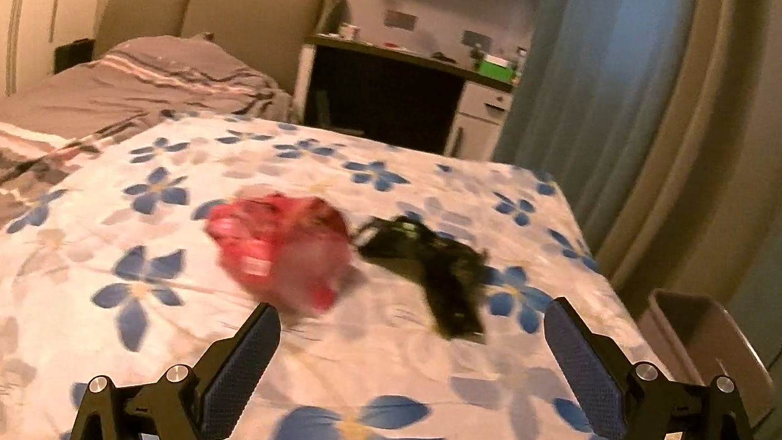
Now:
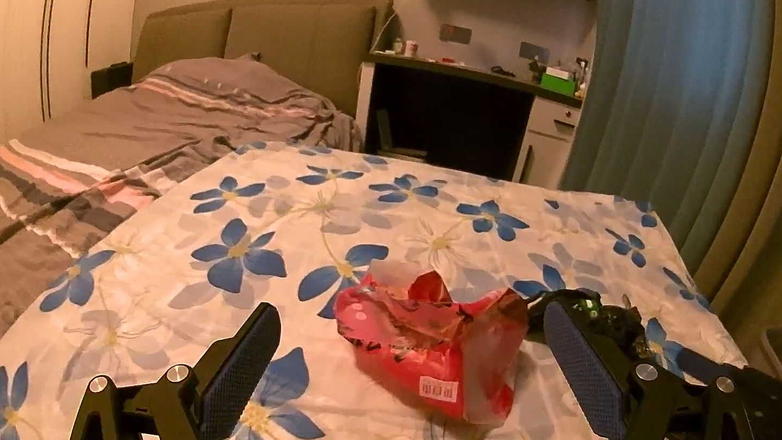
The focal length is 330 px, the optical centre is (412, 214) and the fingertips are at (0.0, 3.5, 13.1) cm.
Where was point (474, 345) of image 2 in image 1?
[294, 243]
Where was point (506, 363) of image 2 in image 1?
[331, 268]
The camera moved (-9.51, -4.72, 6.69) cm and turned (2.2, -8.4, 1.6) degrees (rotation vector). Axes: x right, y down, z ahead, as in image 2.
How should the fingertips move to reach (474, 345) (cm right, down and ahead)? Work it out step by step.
Match in image 1: (294, 243)
Lens distortion: too large to triangulate
Estimated depth: about 19.3 cm
Right of the camera: about 3.9 cm
Down from the camera: about 8.2 cm
Offset = (right, down, depth) - fingertips = (3.9, 8.2, 19.3) - (0.0, 3.5, 13.1) = (3.9, 4.7, 6.2) cm
If I closed now, would that point be between the fingertips? no
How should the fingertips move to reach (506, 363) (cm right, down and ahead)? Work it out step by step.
Match in image 1: (331, 268)
Lens distortion: too large to triangulate
Estimated depth: about 21.1 cm
Right of the camera: about 6.7 cm
Down from the camera: about 10.6 cm
Offset = (right, down, depth) - fingertips = (6.7, 10.6, 21.1) - (0.0, 3.5, 13.1) = (6.7, 7.1, 8.0) cm
If I closed now, would that point be between the fingertips? no
